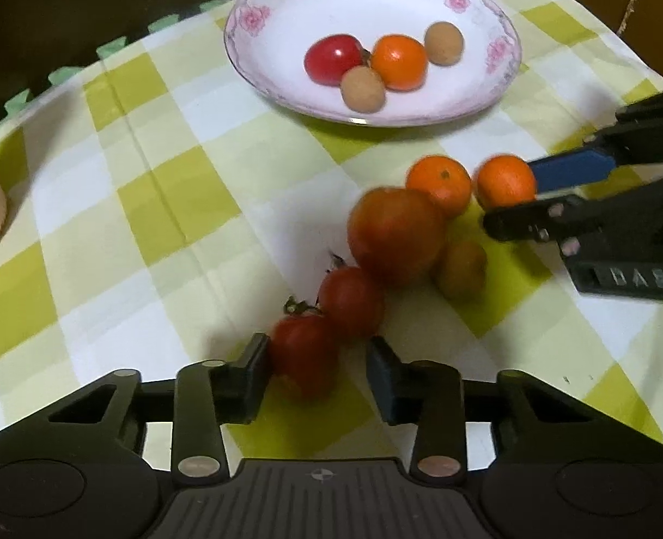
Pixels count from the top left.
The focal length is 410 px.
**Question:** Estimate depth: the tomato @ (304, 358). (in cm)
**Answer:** The depth is 14.0cm.

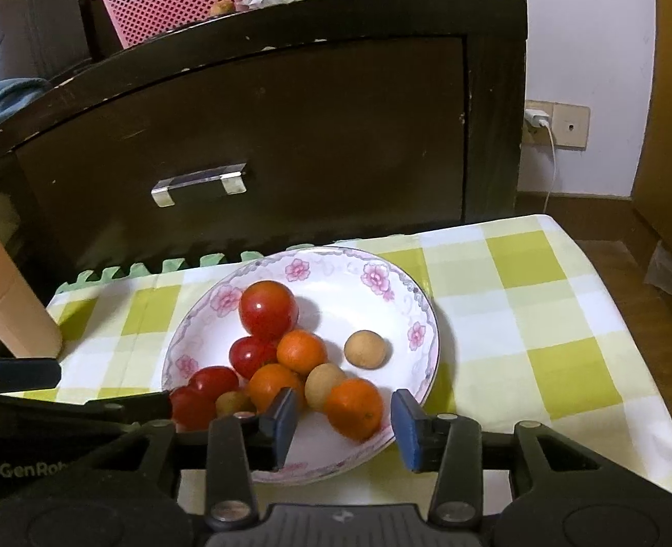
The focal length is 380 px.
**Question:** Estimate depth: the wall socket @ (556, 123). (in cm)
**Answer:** The depth is 61.2cm.

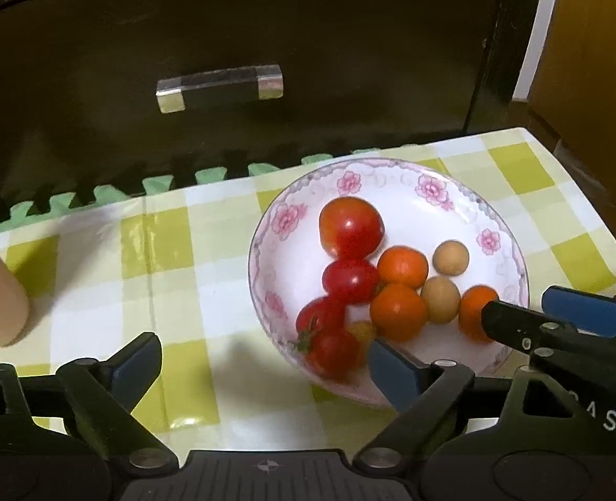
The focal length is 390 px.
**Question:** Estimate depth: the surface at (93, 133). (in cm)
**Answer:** The depth is 27.0cm.

